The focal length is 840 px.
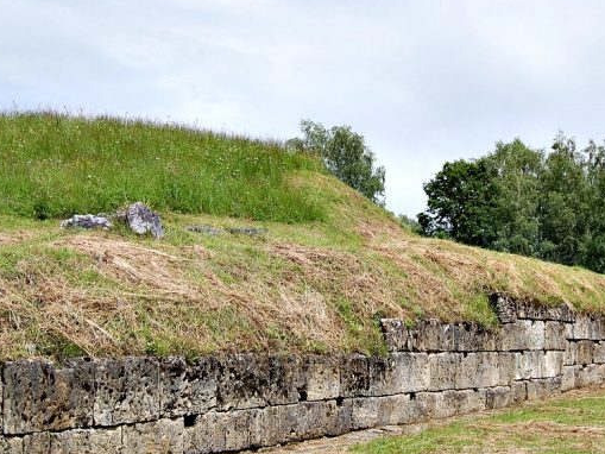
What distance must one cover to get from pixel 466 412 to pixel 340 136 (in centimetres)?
4800

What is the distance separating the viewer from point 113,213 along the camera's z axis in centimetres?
1585

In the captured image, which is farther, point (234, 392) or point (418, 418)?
point (418, 418)

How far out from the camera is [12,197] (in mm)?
17435

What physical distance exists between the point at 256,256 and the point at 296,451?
321cm

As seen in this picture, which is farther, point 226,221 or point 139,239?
point 226,221

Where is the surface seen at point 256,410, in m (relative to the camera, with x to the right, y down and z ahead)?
(-0.53, 2.11, 9.75)

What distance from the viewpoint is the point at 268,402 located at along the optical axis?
389 inches

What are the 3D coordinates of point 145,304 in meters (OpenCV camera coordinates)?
(-1.74, 0.86, 9.47)

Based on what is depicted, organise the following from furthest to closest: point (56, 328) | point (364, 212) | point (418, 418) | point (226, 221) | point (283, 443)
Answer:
point (364, 212)
point (226, 221)
point (418, 418)
point (283, 443)
point (56, 328)

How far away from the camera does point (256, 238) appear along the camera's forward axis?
1635 cm

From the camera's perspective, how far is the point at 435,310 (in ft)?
42.3

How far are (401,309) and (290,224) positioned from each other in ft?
27.9

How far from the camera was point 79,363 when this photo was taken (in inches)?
327

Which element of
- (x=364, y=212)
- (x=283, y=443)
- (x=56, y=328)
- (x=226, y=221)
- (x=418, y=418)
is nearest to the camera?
(x=56, y=328)

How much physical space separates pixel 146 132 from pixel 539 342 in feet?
42.8

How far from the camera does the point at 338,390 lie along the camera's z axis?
1078 centimetres

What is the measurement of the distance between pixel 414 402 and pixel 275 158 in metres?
13.6

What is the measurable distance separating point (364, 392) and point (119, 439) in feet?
12.3

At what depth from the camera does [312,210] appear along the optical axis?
21.4m

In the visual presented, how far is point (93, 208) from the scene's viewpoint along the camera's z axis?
17766mm

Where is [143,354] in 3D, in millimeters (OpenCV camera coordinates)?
(-1645, 1322, 8828)
